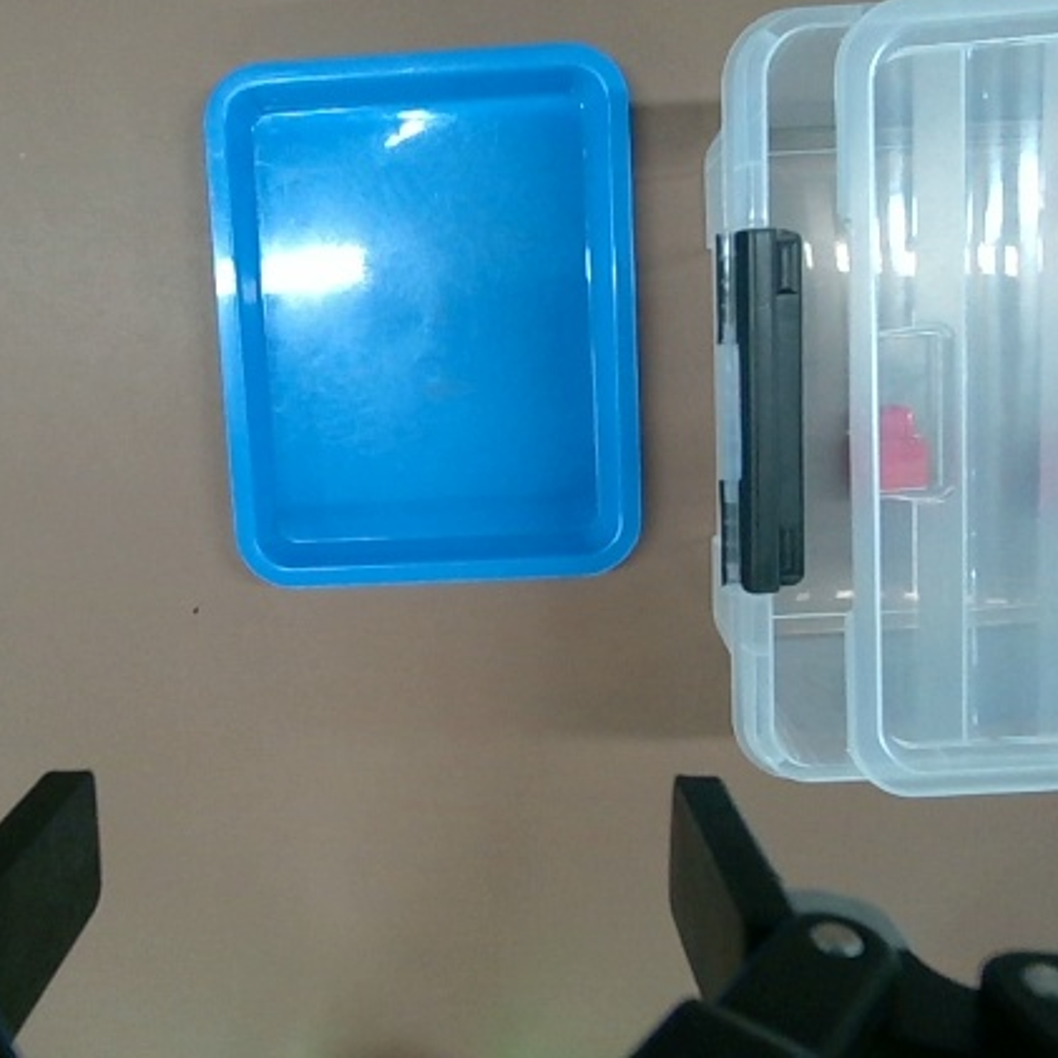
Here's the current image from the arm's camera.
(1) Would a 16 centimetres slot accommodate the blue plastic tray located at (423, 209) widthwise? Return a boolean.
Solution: False
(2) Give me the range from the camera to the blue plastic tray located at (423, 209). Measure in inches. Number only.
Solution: 24.9
